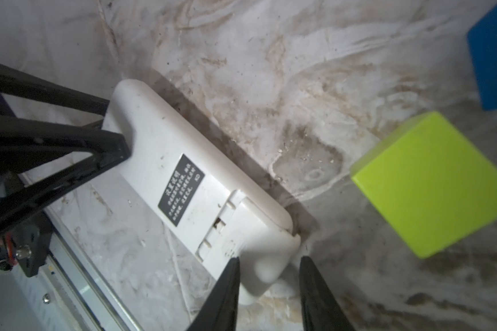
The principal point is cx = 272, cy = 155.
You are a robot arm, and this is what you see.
How far is the black label from the closed-fingertip point along each camera axis (x right, y down, z forward)? Report x, y, z in millimetres, measured from the fingertips. -> [-44, -40, 9]
